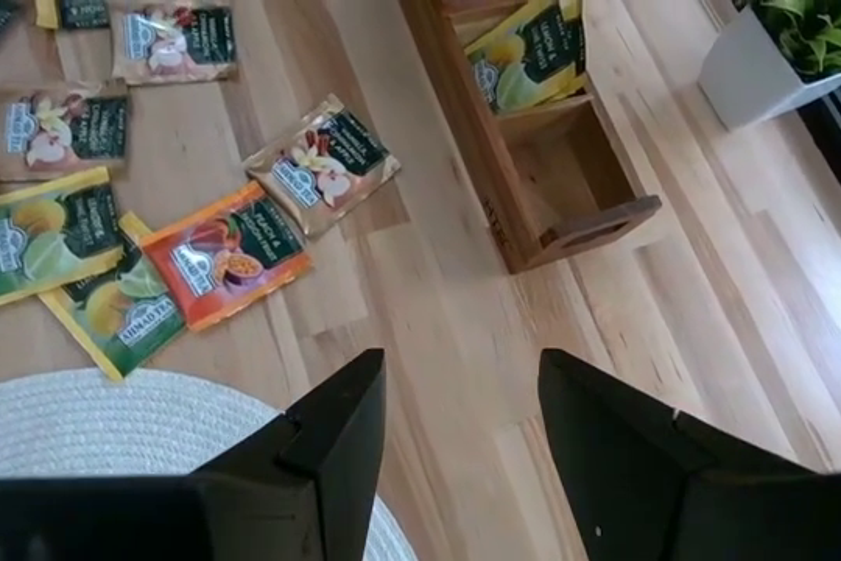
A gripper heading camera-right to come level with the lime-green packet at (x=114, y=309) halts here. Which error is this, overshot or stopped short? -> Overshot.
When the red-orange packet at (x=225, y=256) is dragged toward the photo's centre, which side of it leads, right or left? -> Right.
